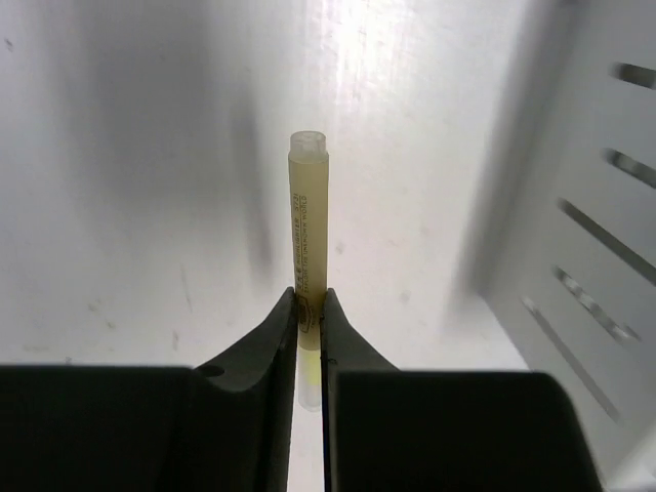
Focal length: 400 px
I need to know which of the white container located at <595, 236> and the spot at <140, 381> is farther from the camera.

white container located at <595, 236>

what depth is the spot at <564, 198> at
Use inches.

7.7

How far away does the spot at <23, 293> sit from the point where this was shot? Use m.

0.230

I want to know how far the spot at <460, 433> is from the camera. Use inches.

1.2

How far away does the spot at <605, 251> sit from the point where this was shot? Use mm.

171

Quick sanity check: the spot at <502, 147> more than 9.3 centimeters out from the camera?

Yes.

